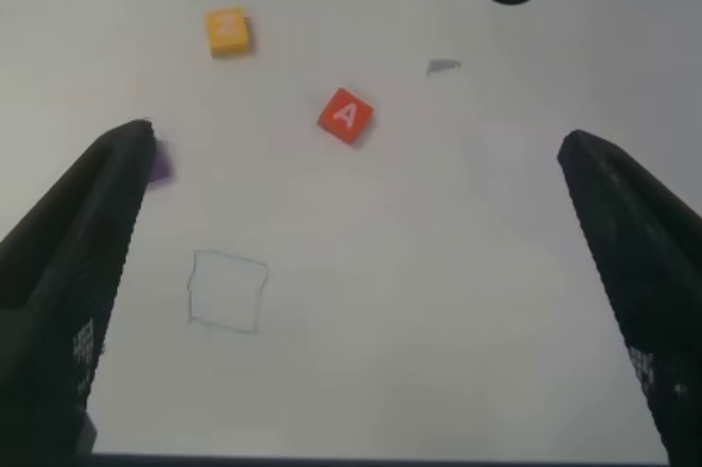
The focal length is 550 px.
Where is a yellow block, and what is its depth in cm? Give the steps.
Pixel: (225, 22)
Edges: (224, 9), (231, 52)
Size in pixels = √((231 − 224)² + (52 − 9)²) = 44 px
Real size ≈ 3.4 cm
Depth = focal length × real size ÷ size in pixels = 550 × 3.4 ÷ 44 = 42.5 cm
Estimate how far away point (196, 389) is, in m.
0.364
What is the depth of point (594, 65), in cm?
44.4
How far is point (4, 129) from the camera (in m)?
0.393
